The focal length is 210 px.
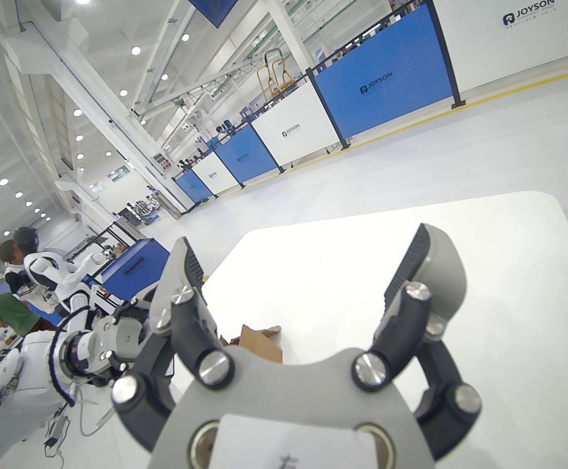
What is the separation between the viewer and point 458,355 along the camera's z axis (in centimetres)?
28.4

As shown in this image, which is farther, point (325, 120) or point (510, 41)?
point (325, 120)

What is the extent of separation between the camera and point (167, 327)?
0.077 metres

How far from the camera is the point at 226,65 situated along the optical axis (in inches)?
198.64

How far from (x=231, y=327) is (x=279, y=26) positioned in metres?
3.962

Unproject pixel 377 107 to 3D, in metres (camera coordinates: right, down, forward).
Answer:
(1.158, -1.607, 2.879)

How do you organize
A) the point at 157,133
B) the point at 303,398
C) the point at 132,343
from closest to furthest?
the point at 303,398
the point at 132,343
the point at 157,133

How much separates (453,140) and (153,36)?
5.912m

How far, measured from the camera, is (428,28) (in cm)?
204.7

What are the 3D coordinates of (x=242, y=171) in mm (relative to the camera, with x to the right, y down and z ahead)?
(-1165, -1280, 5021)

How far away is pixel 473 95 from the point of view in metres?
2.308

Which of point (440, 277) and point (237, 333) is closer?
point (440, 277)

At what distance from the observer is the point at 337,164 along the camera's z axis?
3.110 m

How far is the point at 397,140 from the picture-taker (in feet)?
8.702

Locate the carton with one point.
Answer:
(262, 342)

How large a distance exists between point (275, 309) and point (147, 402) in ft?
1.645

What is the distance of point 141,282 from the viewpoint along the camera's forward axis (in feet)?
4.579

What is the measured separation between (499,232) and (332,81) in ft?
10.626
